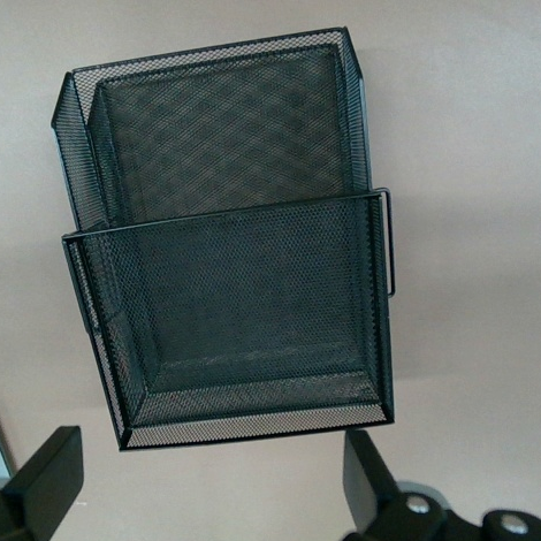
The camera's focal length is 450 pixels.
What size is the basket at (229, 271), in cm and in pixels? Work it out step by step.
Actual span ≈ 34.9 cm
Opposite edges: (205, 50), (252, 437)
Span in the image = sqrt((252 - 205)^2 + (437 - 50)^2) = 390 px
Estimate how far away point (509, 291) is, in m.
0.502
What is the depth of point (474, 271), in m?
0.496
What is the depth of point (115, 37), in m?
0.444
